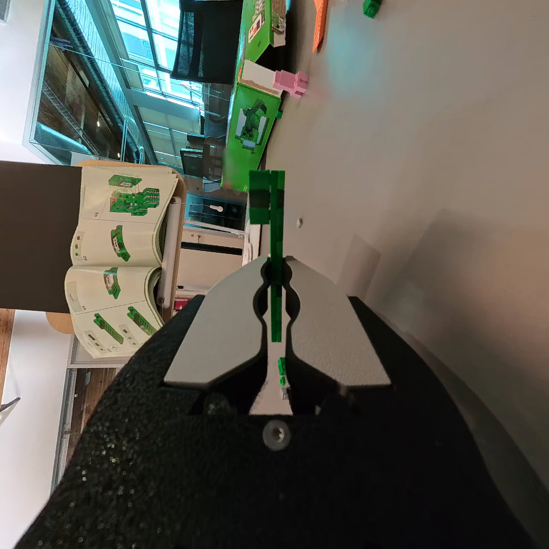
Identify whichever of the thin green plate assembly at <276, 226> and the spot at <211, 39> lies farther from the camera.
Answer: The spot at <211, 39>
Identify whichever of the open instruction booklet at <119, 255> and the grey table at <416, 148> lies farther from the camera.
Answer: The open instruction booklet
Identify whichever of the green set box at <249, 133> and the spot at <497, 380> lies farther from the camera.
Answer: The green set box at <249, 133>
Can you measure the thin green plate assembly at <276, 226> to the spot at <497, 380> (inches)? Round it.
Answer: Roughly 4 in
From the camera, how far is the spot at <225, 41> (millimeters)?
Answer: Roughly 1089 mm
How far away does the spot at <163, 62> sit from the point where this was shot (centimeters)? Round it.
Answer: Roughly 469 cm
